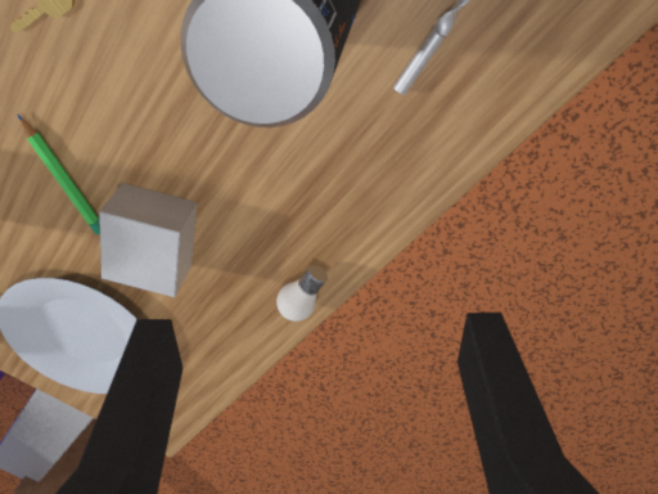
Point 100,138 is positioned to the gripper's left.
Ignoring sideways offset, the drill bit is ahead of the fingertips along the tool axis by 10.4 in.
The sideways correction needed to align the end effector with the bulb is 0.5 in to the left.
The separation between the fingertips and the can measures 6.6 in.
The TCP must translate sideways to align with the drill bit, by 2.6 in to the right.
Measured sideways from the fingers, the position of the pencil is 7.4 in to the left.
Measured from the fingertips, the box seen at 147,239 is 13.4 in away.
